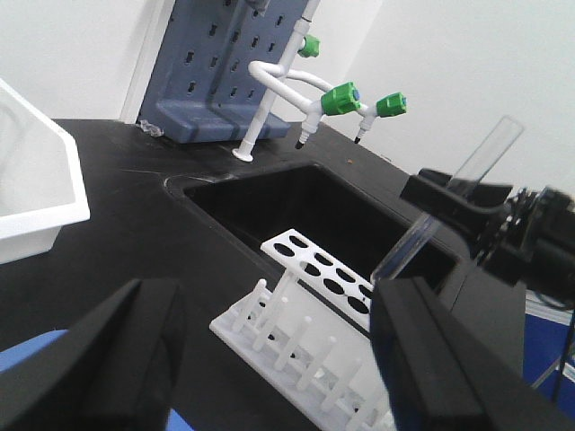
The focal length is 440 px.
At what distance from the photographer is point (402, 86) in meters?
1.370

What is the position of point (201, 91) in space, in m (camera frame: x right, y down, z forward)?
(-0.152, -0.210, 0.885)

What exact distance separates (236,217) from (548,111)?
38.23 inches

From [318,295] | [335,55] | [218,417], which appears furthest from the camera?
[335,55]

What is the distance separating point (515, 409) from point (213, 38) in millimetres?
836

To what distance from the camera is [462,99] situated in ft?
4.257

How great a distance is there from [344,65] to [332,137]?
0.793 ft

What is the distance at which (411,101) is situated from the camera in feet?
4.478

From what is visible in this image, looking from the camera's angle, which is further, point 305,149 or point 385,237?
point 305,149

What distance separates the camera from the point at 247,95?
1.026 metres

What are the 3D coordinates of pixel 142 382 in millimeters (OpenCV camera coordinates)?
(-24, 33, 79)

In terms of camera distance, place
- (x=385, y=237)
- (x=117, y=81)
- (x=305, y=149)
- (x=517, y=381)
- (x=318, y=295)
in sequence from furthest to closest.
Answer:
(x=305, y=149) → (x=385, y=237) → (x=117, y=81) → (x=318, y=295) → (x=517, y=381)

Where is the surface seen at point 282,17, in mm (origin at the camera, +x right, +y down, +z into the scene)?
(11, -385, 956)

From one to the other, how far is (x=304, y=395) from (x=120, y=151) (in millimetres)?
465

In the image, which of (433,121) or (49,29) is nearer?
(49,29)

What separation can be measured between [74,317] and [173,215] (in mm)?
229

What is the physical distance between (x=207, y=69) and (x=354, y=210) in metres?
0.459

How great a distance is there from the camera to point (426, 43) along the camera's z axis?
1314mm

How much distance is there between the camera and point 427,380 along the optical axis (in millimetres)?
78

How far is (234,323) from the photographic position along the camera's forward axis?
0.452 metres

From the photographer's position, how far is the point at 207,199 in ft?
2.320

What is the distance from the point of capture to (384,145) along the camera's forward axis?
142.9 cm
